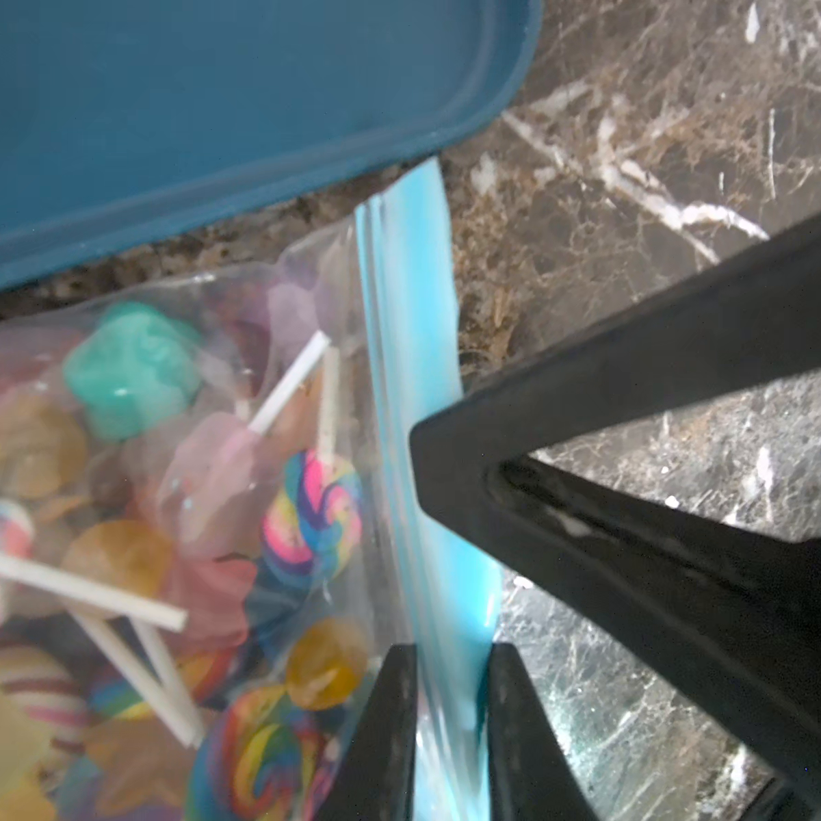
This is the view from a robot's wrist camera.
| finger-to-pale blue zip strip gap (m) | 0.015 |
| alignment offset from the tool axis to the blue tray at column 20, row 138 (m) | left 0.073, up 0.092 |
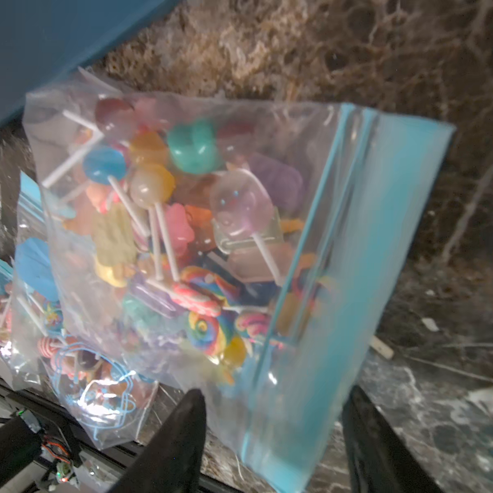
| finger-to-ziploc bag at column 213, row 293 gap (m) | 0.042 |
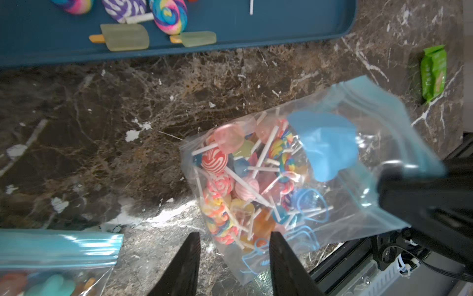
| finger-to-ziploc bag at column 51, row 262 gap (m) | 0.119 |
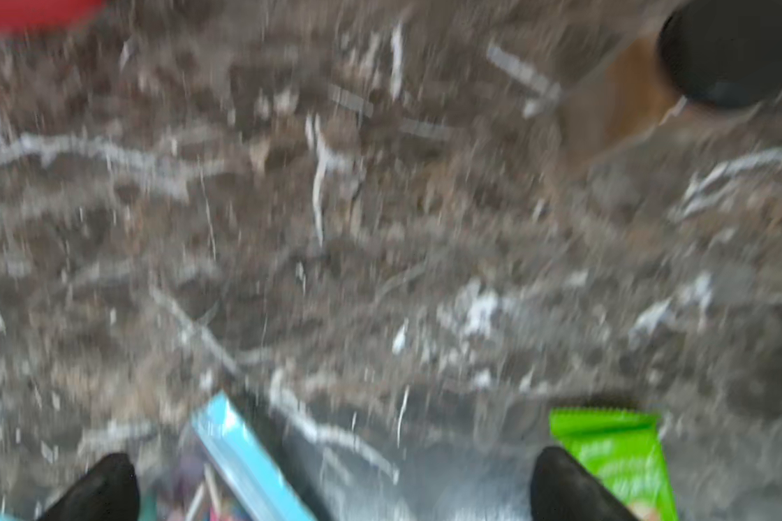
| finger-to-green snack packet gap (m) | 0.200 |
